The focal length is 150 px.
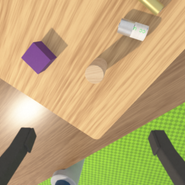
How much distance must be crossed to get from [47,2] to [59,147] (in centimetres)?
37.3

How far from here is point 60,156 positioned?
449 millimetres

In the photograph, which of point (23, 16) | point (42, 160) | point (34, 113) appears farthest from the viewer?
point (42, 160)

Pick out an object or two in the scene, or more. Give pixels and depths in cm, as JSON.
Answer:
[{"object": "battery", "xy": [132, 29], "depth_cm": 25.2}, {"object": "cylinder", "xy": [96, 70], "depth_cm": 24.8}, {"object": "block", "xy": [38, 57], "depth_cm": 29.4}]

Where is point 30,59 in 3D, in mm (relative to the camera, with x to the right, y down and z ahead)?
(-128, -68, 299)

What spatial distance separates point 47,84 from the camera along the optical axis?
0.353 metres

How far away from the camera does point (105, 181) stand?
68.92 inches

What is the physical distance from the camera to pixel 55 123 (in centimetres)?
40.0

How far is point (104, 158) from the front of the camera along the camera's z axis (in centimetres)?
160.5

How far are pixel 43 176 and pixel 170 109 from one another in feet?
1.525

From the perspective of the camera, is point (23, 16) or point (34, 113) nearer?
point (23, 16)

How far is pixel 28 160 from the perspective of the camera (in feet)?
1.587

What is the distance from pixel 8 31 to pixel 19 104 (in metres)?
0.187

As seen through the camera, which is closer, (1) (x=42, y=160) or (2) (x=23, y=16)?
(2) (x=23, y=16)

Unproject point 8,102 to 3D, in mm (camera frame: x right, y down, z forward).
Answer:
(-234, 27, 399)

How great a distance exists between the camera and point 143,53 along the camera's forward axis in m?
0.288

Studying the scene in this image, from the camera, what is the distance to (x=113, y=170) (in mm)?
1655

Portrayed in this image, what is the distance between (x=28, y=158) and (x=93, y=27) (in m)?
0.452
